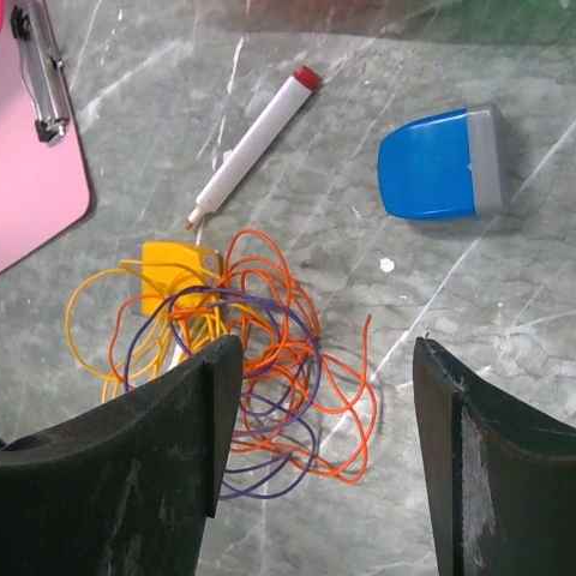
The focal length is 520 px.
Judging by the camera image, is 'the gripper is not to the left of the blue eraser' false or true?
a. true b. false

b. false

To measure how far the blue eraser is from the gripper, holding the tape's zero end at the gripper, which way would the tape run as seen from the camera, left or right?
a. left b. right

b. right

